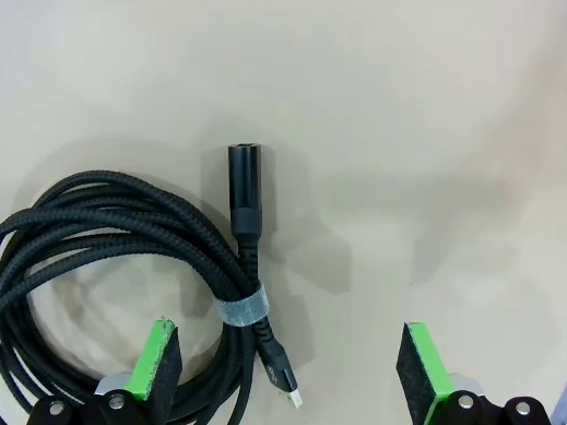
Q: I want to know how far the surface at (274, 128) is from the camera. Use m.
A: 0.143 m
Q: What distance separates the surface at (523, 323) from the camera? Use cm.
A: 18.7 cm
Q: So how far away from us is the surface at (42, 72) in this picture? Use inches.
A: 4.9 in
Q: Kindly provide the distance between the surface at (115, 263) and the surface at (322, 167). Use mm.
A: 91 mm
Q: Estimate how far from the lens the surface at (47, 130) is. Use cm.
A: 13.1 cm
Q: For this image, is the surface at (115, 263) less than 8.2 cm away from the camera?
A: no
